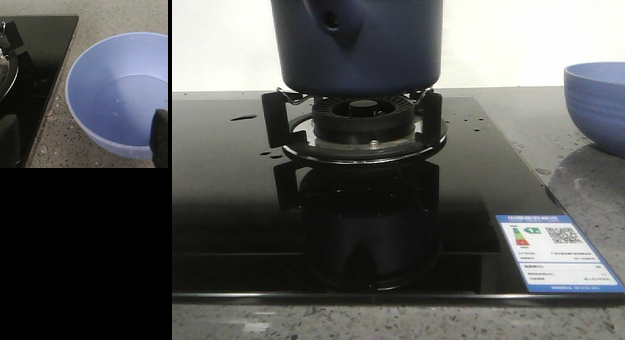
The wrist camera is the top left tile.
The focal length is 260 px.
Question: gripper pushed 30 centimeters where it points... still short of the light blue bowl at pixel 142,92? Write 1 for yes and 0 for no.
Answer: 0

